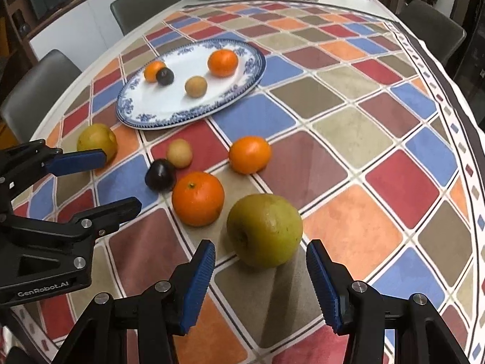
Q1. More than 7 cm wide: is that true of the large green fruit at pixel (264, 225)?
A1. No.

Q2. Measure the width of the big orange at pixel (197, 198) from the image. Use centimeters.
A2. 3.9 cm.

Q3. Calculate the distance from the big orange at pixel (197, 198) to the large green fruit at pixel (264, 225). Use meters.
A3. 0.054 m.

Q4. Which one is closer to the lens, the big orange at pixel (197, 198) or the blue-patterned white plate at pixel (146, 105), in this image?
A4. The big orange.

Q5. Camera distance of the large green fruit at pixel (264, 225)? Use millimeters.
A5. 118 mm.

